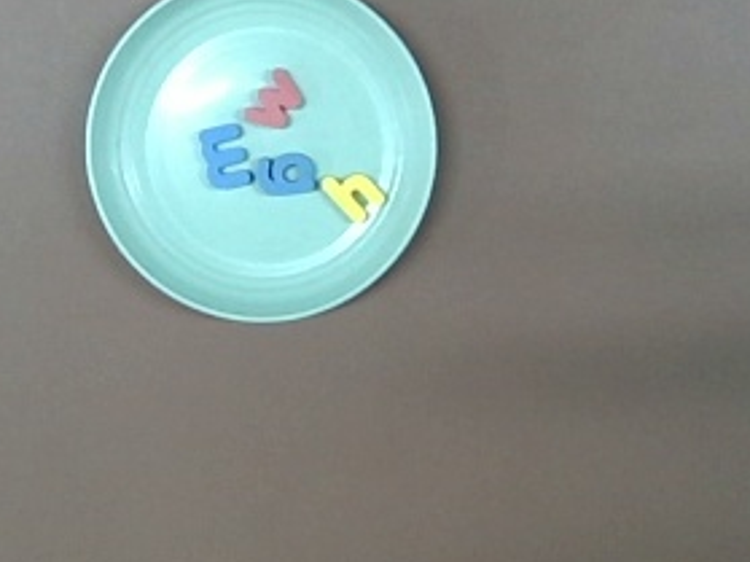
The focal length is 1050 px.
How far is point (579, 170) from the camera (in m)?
0.614
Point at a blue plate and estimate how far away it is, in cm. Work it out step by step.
Location: (262, 133)
Edge pixels: (87, 146), (436, 146)
Apparent size = 436 − 87 = 349 px
Actual size ≈ 19.9 cm
Depth = focal length × actual size / apparent size = 1050 × 19.9 / 349 = 59.9 cm
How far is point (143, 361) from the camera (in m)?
0.635
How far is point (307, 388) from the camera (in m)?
0.635
